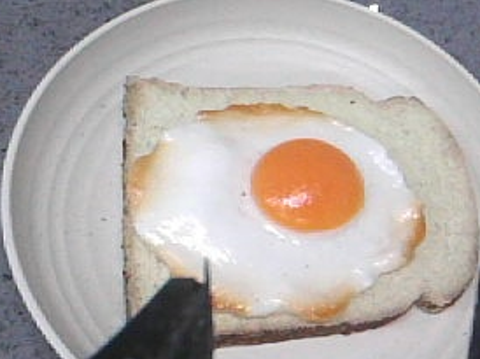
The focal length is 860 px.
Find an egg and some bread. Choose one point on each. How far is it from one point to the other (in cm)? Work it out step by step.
Egg: at (295, 205), depth ≈ 31.1 cm
Bread: at (431, 281), depth ≈ 31.8 cm
Difference across the image ≈ 5.7 cm
Depth difference = 31.8 - 31.1 = 0.7 cm
Total distance = sqrt(difference across the image^2 + depth difference^2) = sqrt(5.7^2 + 0.7^2) = 5.7 cm
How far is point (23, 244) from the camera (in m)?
0.285
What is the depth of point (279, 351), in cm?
30.6
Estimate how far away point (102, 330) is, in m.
0.291
